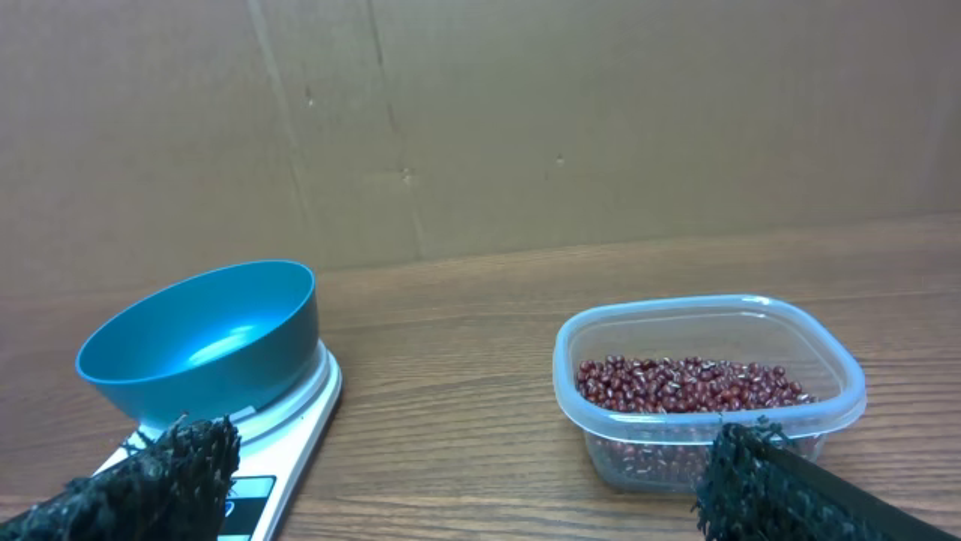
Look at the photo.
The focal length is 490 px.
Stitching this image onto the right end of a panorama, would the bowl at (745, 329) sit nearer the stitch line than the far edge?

No

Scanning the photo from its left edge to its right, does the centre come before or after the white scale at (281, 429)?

After

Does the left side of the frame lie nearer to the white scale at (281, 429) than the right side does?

Yes

